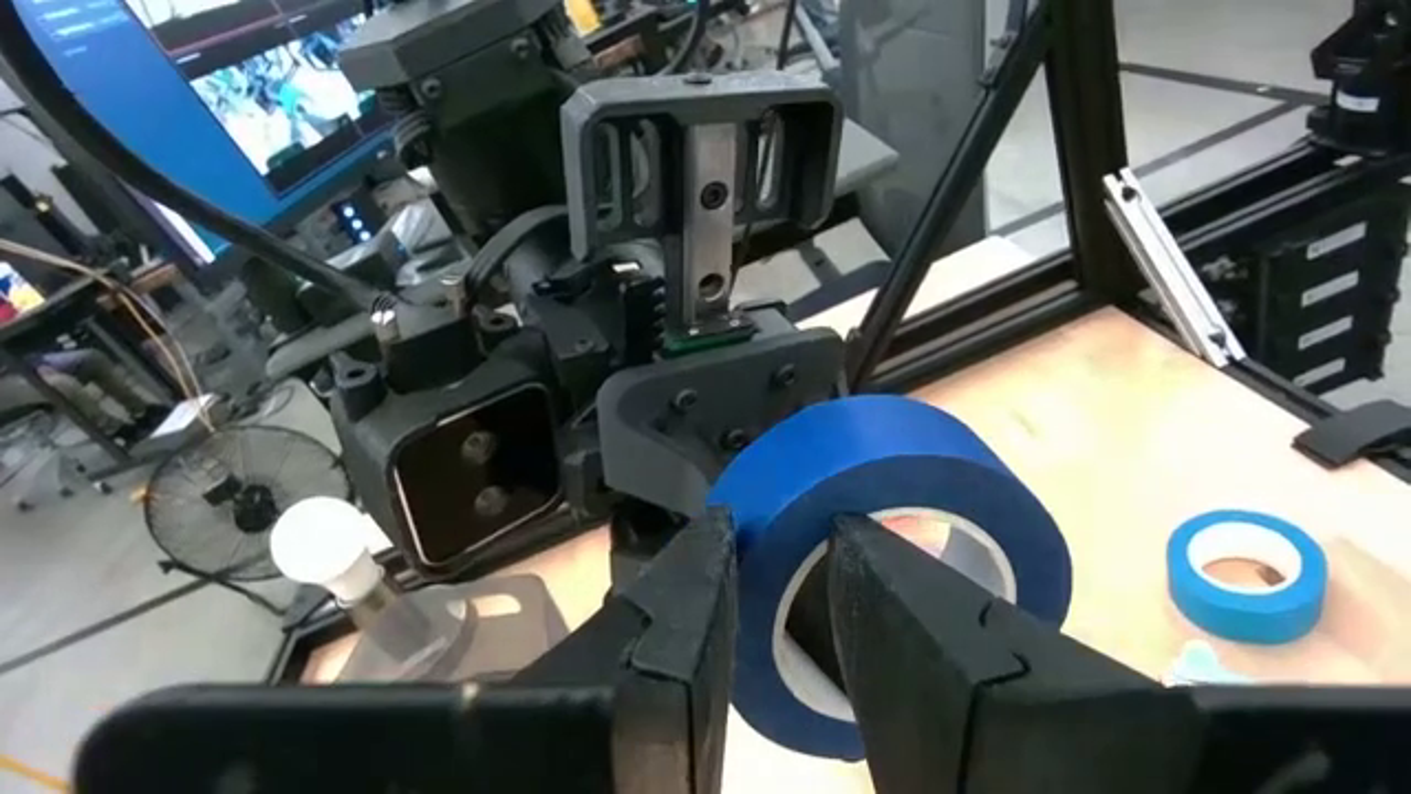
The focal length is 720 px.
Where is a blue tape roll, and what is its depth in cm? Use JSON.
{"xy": [1266, 616], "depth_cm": 31.2}
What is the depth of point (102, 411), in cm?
366.6
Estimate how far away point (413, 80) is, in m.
0.188
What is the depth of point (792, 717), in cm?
11.5
